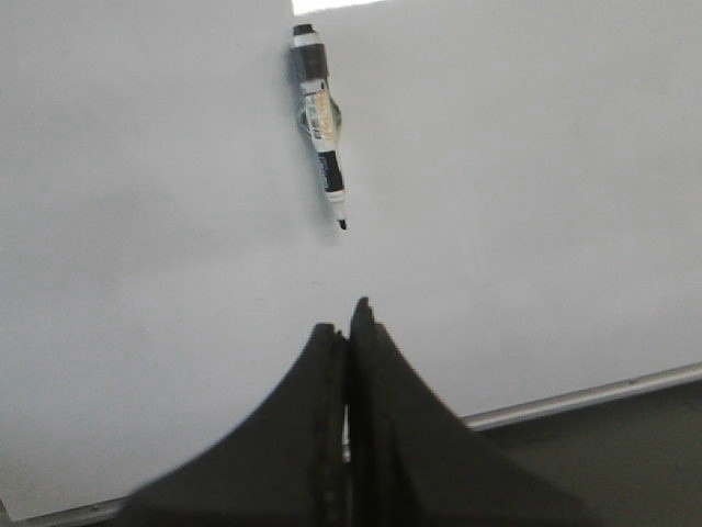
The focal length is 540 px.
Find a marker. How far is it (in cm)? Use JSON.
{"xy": [320, 118], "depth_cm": 36.3}
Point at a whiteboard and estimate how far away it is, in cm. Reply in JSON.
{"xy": [522, 153], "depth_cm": 41.8}
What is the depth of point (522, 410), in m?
0.496
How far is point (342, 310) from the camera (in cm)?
44.2
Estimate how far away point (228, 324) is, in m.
0.431
